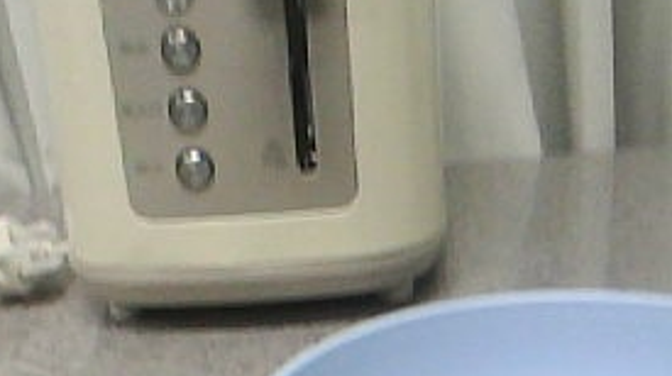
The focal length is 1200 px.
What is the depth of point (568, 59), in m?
0.675
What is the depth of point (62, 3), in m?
0.413
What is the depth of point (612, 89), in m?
0.682
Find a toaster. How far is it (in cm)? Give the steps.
Location: (235, 47)
Endpoints: (42, 66), (435, 50)
Apparent span = √((435 - 42)² + (66 - 50)²) = 393 px
Real span ≈ 14.0 cm
Depth = focal length × real span / apparent span = 1200 × 14.0 / 393 = 42.7 cm
